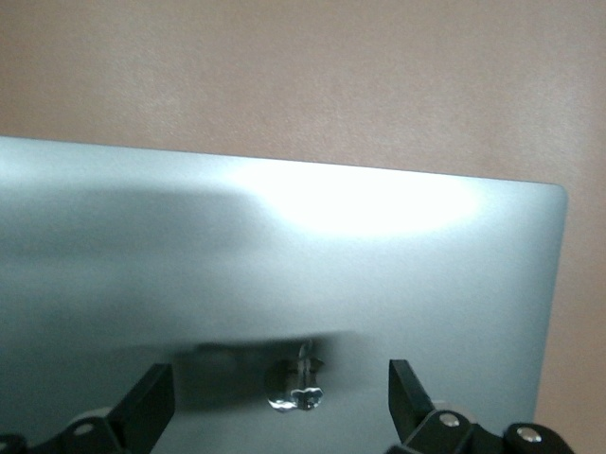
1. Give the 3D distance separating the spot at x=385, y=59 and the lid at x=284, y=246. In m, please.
It comes to 0.105 m.
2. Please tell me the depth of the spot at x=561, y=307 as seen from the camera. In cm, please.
Close to 22.4 cm.
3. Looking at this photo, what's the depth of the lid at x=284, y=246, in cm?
Roughly 17.4 cm from the viewpoint.
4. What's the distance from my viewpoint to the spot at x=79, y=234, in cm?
15.4 cm or so.
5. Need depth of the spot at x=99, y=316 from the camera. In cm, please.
It's 16.0 cm away.
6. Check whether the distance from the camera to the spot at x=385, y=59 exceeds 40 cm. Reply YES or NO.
NO
